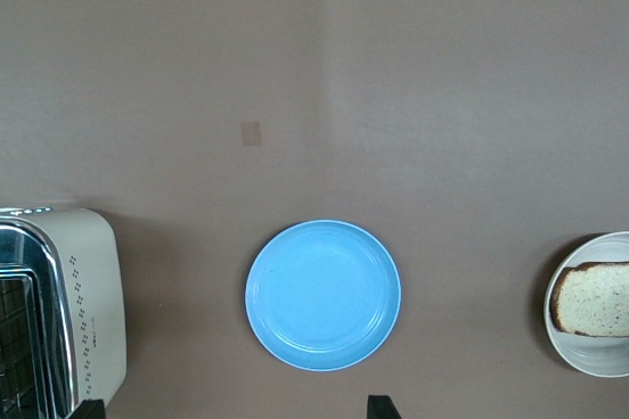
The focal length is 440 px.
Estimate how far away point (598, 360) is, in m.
0.591
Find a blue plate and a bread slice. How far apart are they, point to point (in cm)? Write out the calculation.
Blue plate: pixel (324, 286), depth: about 57.6 cm
Bread slice: pixel (589, 297), depth: about 56.8 cm
Offset in the image plane: about 34.5 cm
Depth offset = 57.6 - 56.8 = 0.8 cm
Total distance = sqrt(offset in the image plane^2 + depth offset^2) = sqrt(34.5^2 + 0.8^2) = 34.5 cm
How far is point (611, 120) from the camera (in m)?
0.565
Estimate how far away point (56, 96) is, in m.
0.541
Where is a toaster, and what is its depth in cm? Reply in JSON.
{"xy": [34, 272], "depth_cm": 38.7}
